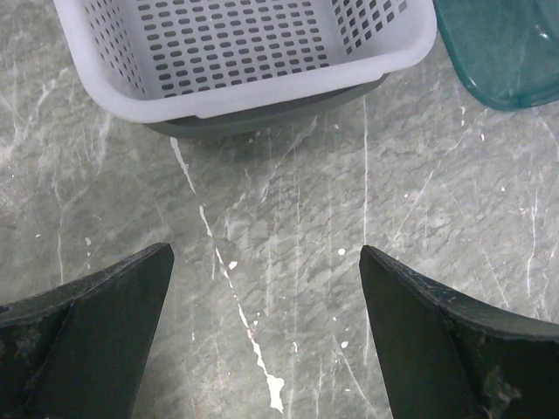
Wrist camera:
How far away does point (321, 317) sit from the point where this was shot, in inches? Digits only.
13.6
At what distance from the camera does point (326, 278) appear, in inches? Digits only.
13.7
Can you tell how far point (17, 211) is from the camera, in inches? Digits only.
11.2
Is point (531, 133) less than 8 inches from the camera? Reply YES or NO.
NO.
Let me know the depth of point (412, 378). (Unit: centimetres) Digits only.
9.2
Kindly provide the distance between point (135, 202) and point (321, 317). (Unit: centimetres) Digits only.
21.1
